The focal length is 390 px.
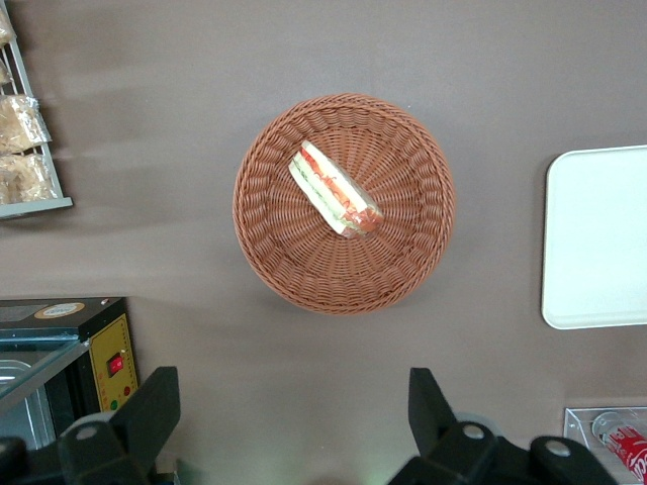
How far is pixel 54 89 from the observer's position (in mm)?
550

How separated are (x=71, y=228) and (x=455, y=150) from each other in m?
0.582

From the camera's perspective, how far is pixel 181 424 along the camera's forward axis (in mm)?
663

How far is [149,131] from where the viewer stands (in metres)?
0.558

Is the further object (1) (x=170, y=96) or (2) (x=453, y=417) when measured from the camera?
(1) (x=170, y=96)

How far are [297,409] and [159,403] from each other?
1.841ft

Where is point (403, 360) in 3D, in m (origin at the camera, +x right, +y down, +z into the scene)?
(0.123, 0.179, 0.622)

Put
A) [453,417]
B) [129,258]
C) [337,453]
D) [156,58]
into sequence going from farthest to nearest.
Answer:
[337,453], [129,258], [156,58], [453,417]

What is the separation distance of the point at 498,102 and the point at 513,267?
23.7 centimetres

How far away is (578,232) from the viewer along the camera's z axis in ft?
1.861

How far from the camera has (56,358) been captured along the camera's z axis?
0.454 meters

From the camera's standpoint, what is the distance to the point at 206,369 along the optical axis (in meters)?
0.639

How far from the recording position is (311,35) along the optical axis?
20.59 inches

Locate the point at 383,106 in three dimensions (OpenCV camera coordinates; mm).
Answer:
(71, -176, 487)

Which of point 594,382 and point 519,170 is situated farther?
point 594,382

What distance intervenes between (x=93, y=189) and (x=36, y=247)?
0.444 feet

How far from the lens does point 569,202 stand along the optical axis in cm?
55.8
